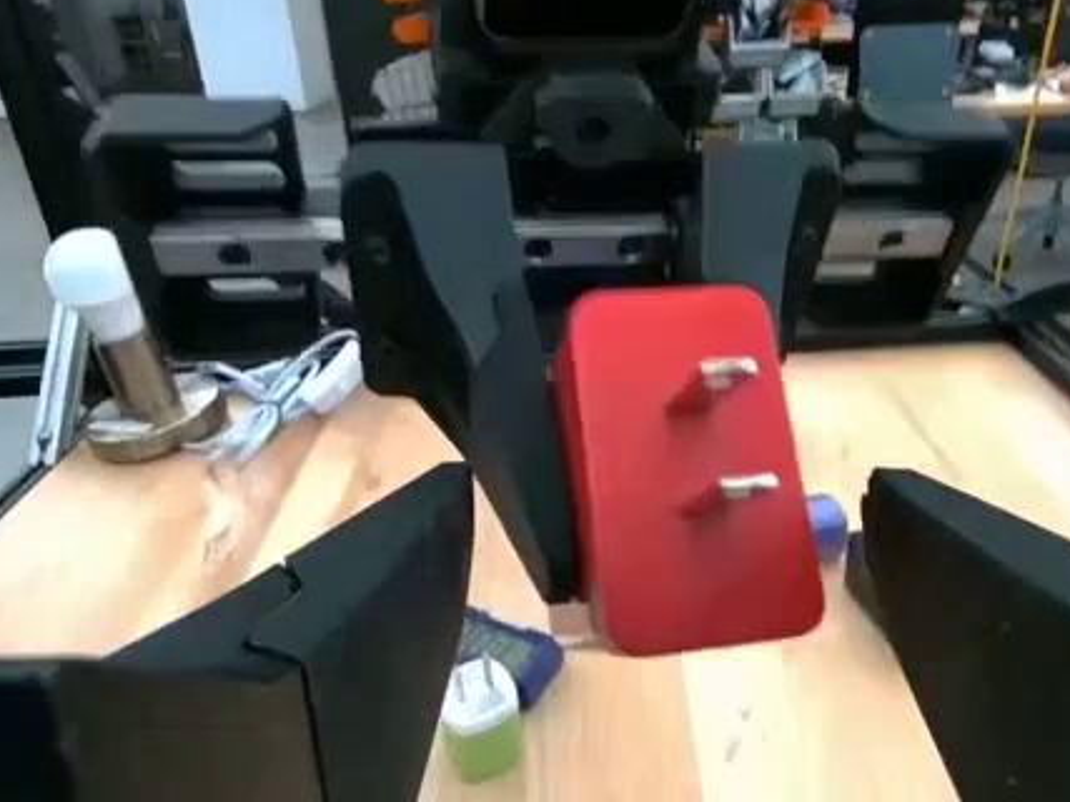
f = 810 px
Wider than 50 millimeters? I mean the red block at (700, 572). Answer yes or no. No.
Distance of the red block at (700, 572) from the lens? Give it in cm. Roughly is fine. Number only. 10
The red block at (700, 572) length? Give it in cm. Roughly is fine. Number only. 5
